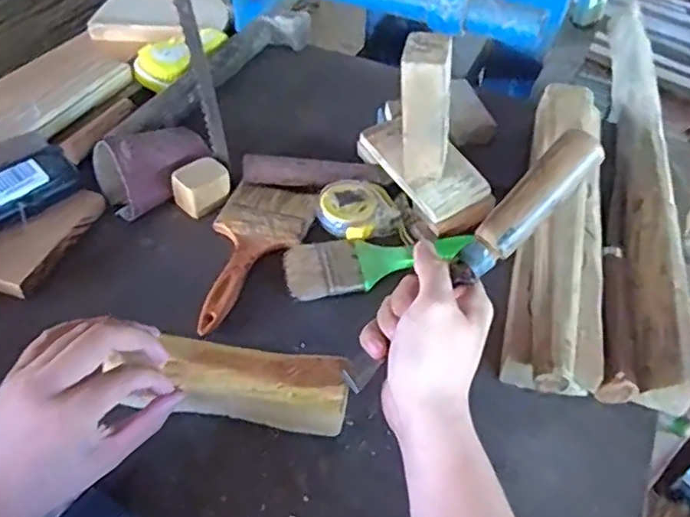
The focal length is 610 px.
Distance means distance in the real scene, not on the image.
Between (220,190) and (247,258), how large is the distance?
0.095m

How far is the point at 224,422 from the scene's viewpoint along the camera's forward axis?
45.2 cm

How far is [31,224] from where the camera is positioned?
22.73 inches

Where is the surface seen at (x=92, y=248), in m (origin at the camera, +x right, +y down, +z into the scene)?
(-0.243, -0.009, 0.590)

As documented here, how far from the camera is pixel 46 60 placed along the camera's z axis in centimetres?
80.6

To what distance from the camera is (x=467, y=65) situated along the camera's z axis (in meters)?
0.862

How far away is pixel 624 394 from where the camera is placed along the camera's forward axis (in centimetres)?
46.0

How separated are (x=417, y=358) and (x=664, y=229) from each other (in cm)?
32.8

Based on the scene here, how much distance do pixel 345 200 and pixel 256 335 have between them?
0.163 m

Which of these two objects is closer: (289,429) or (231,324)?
(289,429)

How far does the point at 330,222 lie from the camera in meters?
0.590

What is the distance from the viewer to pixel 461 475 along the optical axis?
34.9 centimetres

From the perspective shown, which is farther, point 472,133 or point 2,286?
point 472,133

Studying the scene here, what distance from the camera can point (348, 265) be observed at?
21.94 inches

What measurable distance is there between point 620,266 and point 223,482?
38.8 cm

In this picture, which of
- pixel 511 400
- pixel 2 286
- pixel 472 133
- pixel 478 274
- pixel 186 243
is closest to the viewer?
pixel 478 274

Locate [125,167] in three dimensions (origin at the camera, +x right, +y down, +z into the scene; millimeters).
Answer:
(-212, -88, 598)

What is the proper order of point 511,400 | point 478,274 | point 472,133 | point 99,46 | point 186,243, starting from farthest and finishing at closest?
point 99,46, point 472,133, point 186,243, point 511,400, point 478,274

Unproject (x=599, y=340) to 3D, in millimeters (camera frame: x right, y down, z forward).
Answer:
(198, 64, 472)

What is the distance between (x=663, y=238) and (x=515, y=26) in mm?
262

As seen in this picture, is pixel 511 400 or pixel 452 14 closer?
pixel 452 14

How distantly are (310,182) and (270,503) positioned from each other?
0.335 meters

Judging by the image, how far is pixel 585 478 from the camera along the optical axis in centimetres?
43.6
